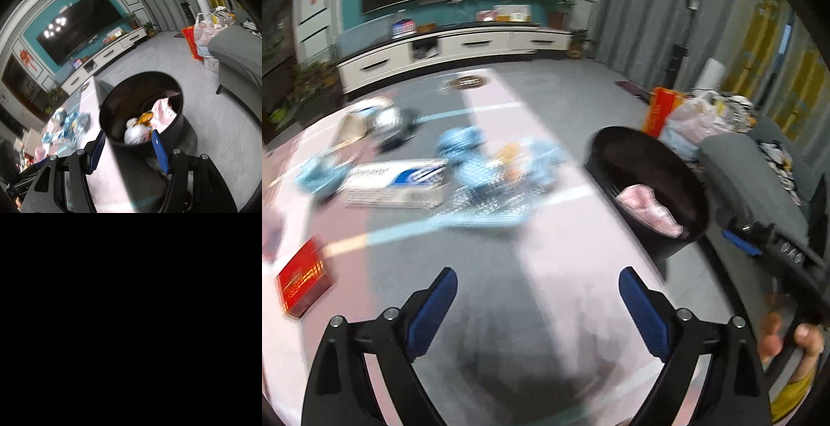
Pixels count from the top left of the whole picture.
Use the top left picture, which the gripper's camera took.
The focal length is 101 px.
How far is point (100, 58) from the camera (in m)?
1.67
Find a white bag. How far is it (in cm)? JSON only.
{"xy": [134, 133], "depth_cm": 27.1}
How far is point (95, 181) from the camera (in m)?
0.16
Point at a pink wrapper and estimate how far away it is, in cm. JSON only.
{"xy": [163, 109], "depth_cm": 29.6}
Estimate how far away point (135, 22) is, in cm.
158.7
